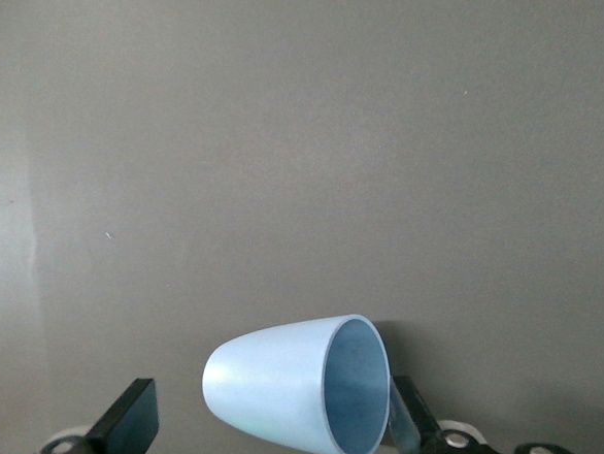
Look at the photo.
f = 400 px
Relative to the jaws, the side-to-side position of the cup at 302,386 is 0.5 inches right.
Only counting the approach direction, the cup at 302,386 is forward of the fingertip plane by 1.3 inches.
